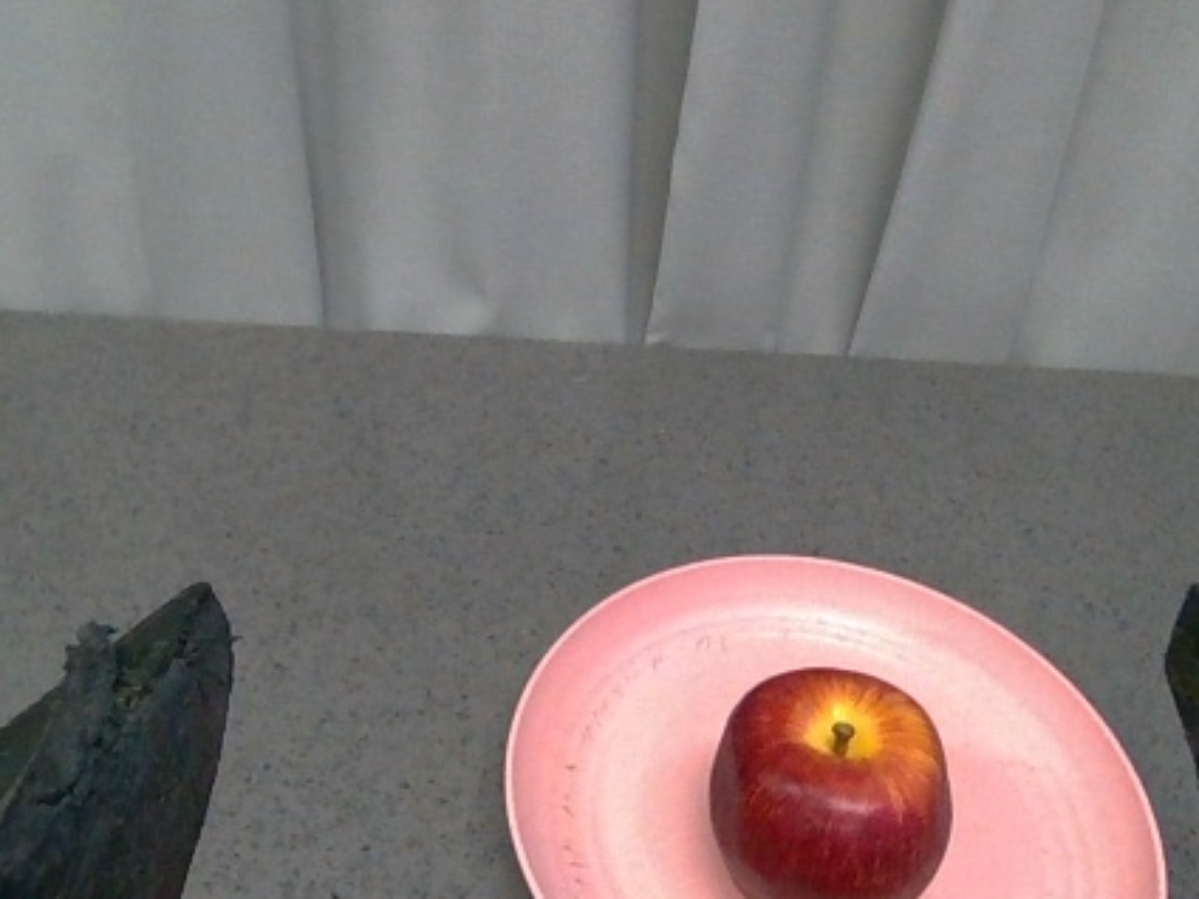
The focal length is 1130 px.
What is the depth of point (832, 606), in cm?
48.8
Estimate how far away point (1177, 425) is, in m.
0.667
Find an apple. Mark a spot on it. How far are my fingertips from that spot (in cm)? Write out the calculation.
Where the fingertips would meet: at (698, 620), depth ≈ 10.2 cm
Apple: at (827, 767), depth ≈ 34.3 cm
Ahead = object depth − fingertip depth = 34.3 − 10.2 = 24.1 cm
Right of the fingertips ≈ 6.4 cm
Down from the fingertips ≈ 8.9 cm
Total distance = √(ahead² + right² + down²) = √(24.1² + 6.4² + 8.9²) = 26.5 cm
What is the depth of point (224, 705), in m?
0.097
